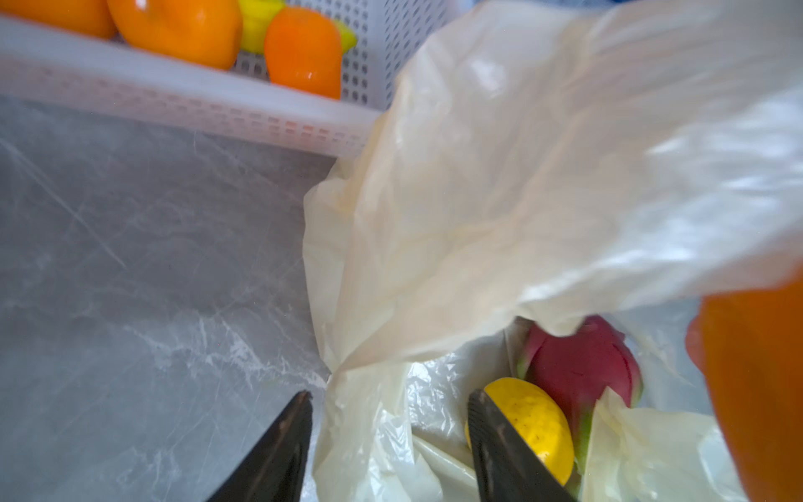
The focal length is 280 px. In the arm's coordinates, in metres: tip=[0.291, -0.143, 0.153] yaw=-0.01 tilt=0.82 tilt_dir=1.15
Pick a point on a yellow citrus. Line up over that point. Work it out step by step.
Yellow citrus: pixel (534, 421)
Where the gripper would land: (325, 362)
Offset right in the picture ~ 0.147 m
Offset up in the picture ~ -0.040 m
Picture right, in the arm's axes = (cos(yaw), sin(yaw)) = (cos(-0.01), sin(-0.01)) = (1.000, -0.010)
Picture up, in the arm's axes = (-sin(yaw), cos(yaw)) = (0.010, 1.000)
Move = offset right * picture right + offset up * picture up = 0.147 * (1.000, -0.010) + (-0.040) * (0.010, 1.000) = (0.147, -0.041) m
Target = tip + move = (0.291, -0.143) + (0.147, -0.041) = (0.438, -0.184) m
Length of the move = sqrt(0.147**2 + (-0.041)**2) = 0.153 m
Lined up to begin with (within 0.02 m)? 0.153 >= 0.02, so no
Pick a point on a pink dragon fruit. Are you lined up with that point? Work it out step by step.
Pink dragon fruit: pixel (582, 365)
Where the gripper would land: (325, 362)
Offset right in the picture ~ 0.206 m
Offset up in the picture ~ -0.006 m
Picture right, in the arm's axes = (cos(yaw), sin(yaw)) = (cos(-0.01), sin(-0.01)) = (1.000, -0.010)
Picture up, in the arm's axes = (-sin(yaw), cos(yaw)) = (0.010, 1.000)
Move = offset right * picture right + offset up * picture up = 0.206 * (1.000, -0.010) + (-0.006) * (0.010, 1.000) = (0.206, -0.008) m
Target = tip + move = (0.291, -0.143) + (0.206, -0.008) = (0.497, -0.151) m
Length of the move = sqrt(0.206**2 + (-0.008)**2) = 0.206 m
Lined up (within 0.02 m)? 0.206 >= 0.02, so no
